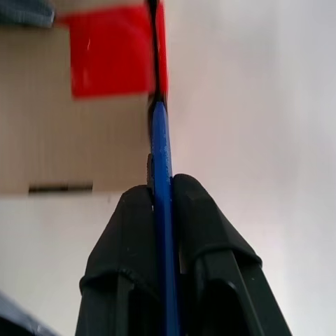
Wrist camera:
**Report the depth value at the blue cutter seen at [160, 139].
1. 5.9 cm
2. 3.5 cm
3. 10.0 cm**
3

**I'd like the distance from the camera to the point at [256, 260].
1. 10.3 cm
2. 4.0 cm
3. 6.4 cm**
3

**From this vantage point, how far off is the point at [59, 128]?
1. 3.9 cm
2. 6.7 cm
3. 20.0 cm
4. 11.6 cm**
4

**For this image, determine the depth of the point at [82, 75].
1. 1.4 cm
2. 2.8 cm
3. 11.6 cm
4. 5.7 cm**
3

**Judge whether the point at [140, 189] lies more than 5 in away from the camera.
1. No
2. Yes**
1

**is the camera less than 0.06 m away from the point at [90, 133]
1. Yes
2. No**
2

